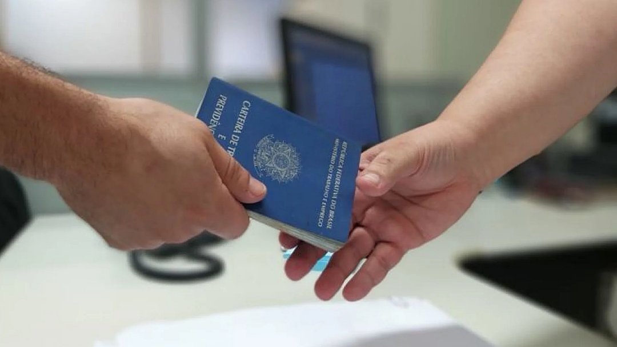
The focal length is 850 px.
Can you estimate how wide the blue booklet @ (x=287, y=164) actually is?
I'd estimate 8.8 cm.
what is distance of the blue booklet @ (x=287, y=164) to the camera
Its depth is about 68.2 cm.
